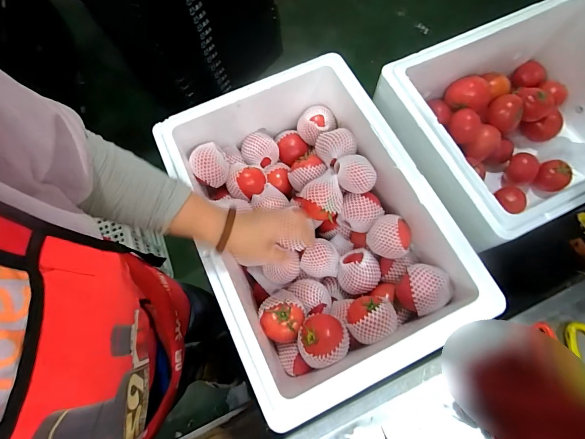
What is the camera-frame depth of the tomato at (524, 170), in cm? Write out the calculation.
Edge pixels: (504, 169), (539, 168)
Actual size across the line of sight: about 7.7 cm
Size in pixels = sqrt((539 - 504)^2 + (169 - 168)^2) = 35 px
Focal length: about 320 px
Distance from the camera = focal length * actual size / size in pixels = 320 * 7.7 / 35 = 70.4 cm
